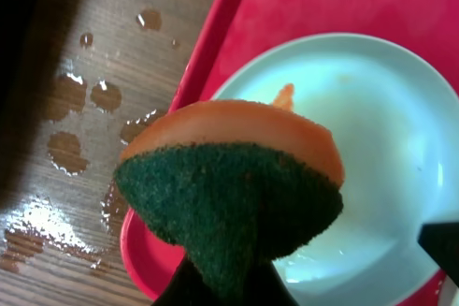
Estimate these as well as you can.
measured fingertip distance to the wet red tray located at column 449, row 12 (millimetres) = 207
